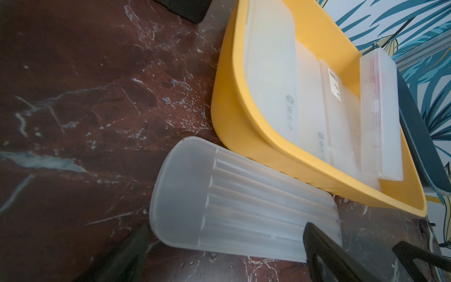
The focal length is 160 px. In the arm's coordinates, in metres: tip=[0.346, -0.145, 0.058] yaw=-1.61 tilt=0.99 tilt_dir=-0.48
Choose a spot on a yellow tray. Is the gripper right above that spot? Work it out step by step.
Yellow tray: pixel (245, 132)
Going straight down, the gripper lands at: (204, 225)
Gap right in the picture ~ 0.010 m
Gap up in the picture ~ 0.057 m
Picture right, in the arm's axes = (cos(yaw), sin(yaw)) = (cos(-1.61), sin(-1.61)) = (-0.039, -0.999)
Picture up, in the arm's axes = (-sin(yaw), cos(yaw)) = (0.999, -0.039)
Move = gap right * picture right + gap up * picture up = 0.010 * (-0.039, -0.999) + 0.057 * (0.999, -0.039) = (0.057, -0.012) m
Target = tip + move = (0.346, -0.145) + (0.057, -0.012) = (0.403, -0.157) m
Length of the move = sqrt(0.057**2 + (-0.012)**2) = 0.058 m
Lined up (within 0.02 m)? 0.058 >= 0.02, so no
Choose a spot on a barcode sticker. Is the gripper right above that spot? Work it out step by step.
Barcode sticker: pixel (332, 77)
Going straight down, the gripper lands at: (204, 225)
Gap right in the picture ~ 0.232 m
Gap up in the picture ~ 0.217 m
Picture right, in the arm's axes = (cos(yaw), sin(yaw)) = (cos(-1.61), sin(-1.61)) = (-0.039, -0.999)
Picture up, in the arm's axes = (-sin(yaw), cos(yaw)) = (0.999, -0.039)
Move = gap right * picture right + gap up * picture up = 0.232 * (-0.039, -0.999) + 0.217 * (0.999, -0.039) = (0.208, -0.240) m
Target = tip + move = (0.346, -0.145) + (0.208, -0.240) = (0.554, -0.385) m
Length of the move = sqrt(0.208**2 + (-0.240)**2) = 0.318 m
Lined up (within 0.02 m)? 0.318 >= 0.02, so no
